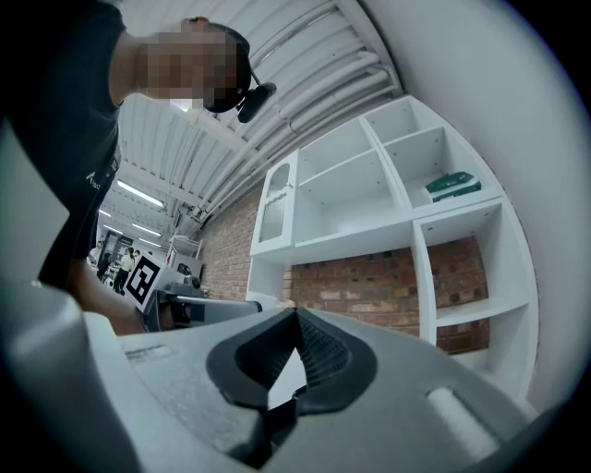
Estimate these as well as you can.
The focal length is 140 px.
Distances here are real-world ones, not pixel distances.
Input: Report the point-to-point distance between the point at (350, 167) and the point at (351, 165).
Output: 10mm
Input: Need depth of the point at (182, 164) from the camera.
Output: 2078mm
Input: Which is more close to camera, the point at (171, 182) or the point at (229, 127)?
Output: the point at (229, 127)
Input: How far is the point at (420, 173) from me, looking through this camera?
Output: 496mm
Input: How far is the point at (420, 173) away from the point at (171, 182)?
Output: 4133mm
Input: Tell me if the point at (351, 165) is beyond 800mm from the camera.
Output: no
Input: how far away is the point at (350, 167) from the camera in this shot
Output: 555mm
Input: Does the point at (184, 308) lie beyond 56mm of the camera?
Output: yes
